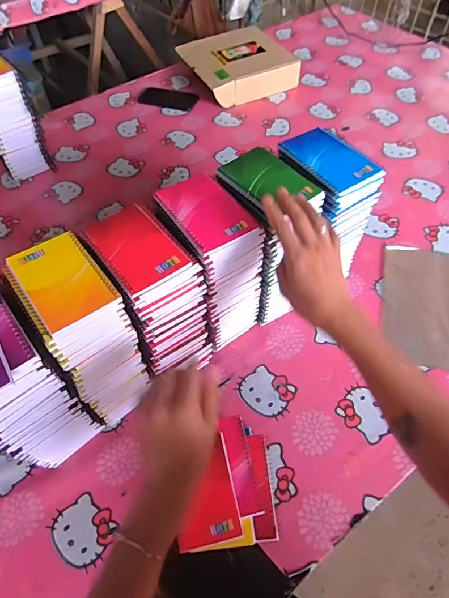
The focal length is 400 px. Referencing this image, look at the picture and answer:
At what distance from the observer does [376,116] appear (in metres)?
1.088

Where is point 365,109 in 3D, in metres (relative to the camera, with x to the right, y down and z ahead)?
(0.393, -0.529, 1.113)

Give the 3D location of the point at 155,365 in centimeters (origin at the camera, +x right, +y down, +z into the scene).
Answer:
(-10.1, 9.6, 58.0)

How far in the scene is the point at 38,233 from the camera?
865mm

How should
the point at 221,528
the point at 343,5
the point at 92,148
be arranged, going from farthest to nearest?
the point at 343,5
the point at 92,148
the point at 221,528

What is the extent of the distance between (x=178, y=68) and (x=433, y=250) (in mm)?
981

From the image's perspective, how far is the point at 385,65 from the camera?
1268mm

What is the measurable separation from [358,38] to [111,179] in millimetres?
1029

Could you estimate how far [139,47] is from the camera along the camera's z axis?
7.509ft

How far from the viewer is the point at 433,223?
85.0 cm

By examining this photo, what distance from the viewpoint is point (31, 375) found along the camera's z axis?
0.406m

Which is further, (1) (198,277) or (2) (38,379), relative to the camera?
(1) (198,277)

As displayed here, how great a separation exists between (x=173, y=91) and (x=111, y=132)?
24.9 cm

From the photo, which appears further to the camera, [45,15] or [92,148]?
[45,15]

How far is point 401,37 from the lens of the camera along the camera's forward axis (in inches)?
53.21

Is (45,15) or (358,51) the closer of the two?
(358,51)

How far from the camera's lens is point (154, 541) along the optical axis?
0.366 meters

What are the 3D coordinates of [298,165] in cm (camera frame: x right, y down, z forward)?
(10.4, -18.8, 56.5)

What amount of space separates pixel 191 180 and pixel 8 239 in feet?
1.739

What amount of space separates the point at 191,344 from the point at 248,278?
0.129 meters

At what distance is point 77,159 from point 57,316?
29.13 inches

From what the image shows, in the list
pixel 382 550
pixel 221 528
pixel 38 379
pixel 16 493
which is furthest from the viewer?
pixel 382 550

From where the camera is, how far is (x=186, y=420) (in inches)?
15.36
